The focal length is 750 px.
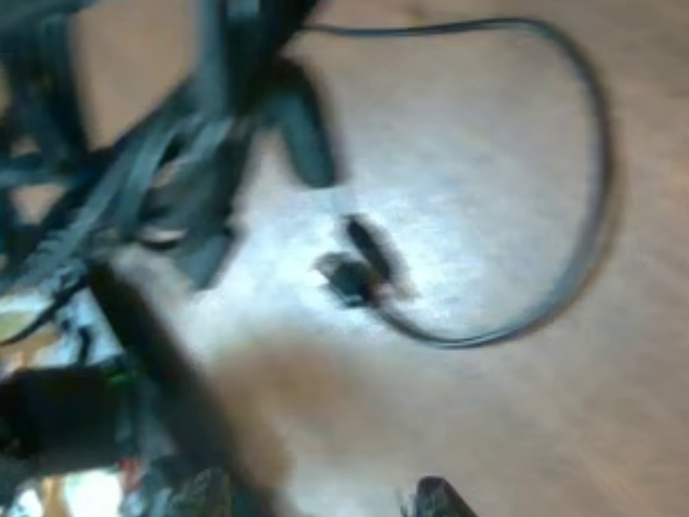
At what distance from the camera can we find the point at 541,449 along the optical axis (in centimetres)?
25.9

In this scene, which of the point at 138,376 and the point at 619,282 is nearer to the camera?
the point at 619,282

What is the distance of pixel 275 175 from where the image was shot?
37.9 centimetres

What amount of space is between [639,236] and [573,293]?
30 millimetres

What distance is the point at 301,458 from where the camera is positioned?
0.36 metres

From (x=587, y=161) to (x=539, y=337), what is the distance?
6.2 centimetres

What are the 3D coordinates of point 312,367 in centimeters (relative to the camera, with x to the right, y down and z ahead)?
(-1.5, 5.1, 35.4)

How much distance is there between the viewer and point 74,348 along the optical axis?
490 mm

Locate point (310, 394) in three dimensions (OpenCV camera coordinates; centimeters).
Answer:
(-1.6, 6.5, 35.5)

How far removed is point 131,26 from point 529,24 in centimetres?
33.6

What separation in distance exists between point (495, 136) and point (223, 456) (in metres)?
0.24

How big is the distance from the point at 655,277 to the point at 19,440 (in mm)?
312

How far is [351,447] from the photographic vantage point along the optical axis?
1.094 feet

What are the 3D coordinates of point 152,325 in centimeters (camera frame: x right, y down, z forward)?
(-12.4, 4.3, 47.8)

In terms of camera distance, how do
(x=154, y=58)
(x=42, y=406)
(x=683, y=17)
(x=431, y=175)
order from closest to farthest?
(x=683, y=17) → (x=431, y=175) → (x=42, y=406) → (x=154, y=58)

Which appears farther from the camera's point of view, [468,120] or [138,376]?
[138,376]

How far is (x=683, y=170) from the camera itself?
22.3 centimetres

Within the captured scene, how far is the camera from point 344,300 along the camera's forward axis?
0.34 metres

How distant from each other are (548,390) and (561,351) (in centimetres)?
1.5

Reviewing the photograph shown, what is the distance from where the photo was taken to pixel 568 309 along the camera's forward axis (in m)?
0.25

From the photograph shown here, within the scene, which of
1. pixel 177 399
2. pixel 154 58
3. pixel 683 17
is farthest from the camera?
pixel 154 58

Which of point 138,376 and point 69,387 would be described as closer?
point 69,387

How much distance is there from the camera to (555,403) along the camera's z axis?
0.26 metres
